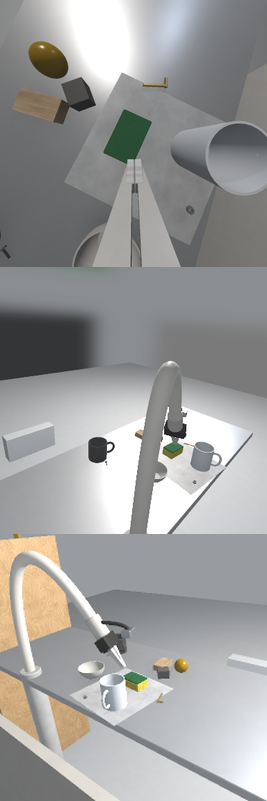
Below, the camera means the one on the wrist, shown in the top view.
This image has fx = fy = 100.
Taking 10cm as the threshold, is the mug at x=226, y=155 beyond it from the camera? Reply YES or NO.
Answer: YES.
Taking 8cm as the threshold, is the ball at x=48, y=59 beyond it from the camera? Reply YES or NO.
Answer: YES.
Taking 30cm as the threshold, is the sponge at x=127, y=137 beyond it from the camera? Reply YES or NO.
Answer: NO.
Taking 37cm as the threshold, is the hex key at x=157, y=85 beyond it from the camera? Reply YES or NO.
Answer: NO.
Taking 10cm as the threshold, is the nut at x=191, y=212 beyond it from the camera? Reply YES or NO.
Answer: YES.
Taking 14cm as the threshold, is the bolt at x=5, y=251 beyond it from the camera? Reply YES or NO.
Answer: YES.
